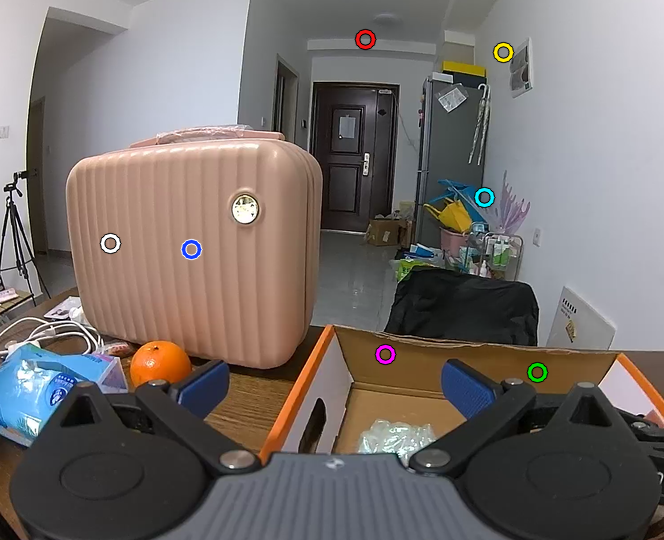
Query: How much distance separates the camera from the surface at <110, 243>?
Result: 31.1 cm
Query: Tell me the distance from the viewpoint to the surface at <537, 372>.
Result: 28.4 cm
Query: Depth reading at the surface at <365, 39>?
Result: 358.0 cm
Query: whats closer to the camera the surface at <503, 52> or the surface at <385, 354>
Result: The surface at <385, 354>
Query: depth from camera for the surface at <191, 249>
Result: 30.0 cm
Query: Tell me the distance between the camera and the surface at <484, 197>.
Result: 251.9 cm
